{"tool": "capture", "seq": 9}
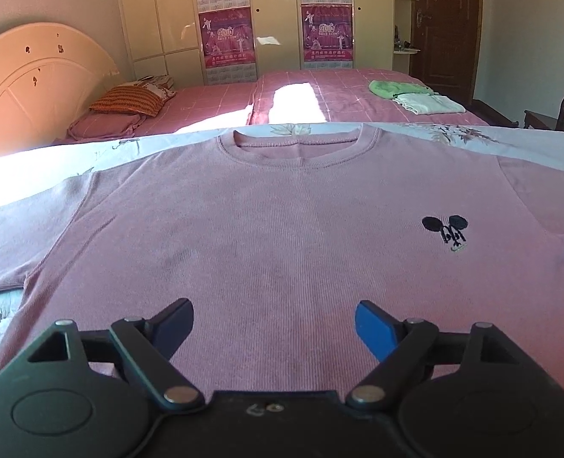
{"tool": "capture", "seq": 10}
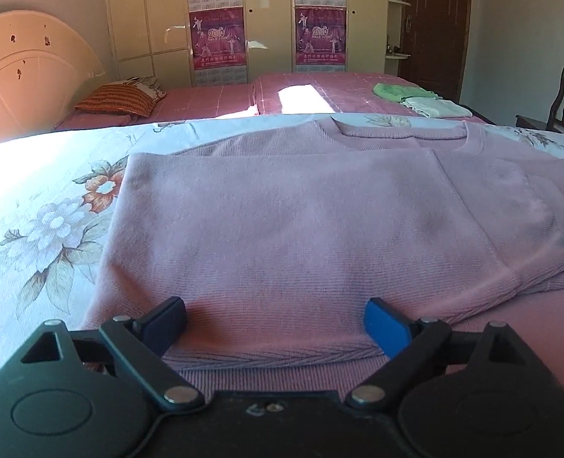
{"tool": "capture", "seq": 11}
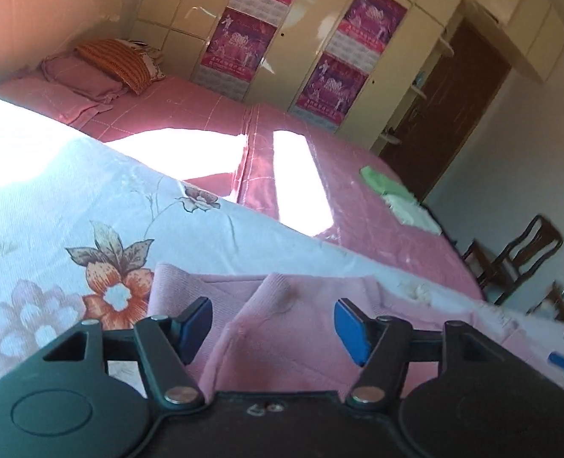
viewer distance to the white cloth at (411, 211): 52 inches
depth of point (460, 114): 105 inches
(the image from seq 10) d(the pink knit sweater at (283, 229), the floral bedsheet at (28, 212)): 9 inches
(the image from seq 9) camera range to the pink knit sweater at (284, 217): 10 inches
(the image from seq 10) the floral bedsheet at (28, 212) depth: 8 inches
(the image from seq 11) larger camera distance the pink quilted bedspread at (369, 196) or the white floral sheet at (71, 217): the pink quilted bedspread
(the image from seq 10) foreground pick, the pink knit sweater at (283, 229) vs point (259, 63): the pink knit sweater at (283, 229)
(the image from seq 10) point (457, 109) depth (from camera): 46 inches
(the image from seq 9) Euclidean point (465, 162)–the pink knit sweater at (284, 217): 9 inches
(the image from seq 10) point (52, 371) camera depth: 2 inches
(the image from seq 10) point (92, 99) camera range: 50 inches
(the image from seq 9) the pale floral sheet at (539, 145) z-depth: 14 inches
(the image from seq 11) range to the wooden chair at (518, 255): 80 inches
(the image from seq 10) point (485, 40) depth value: 87 inches
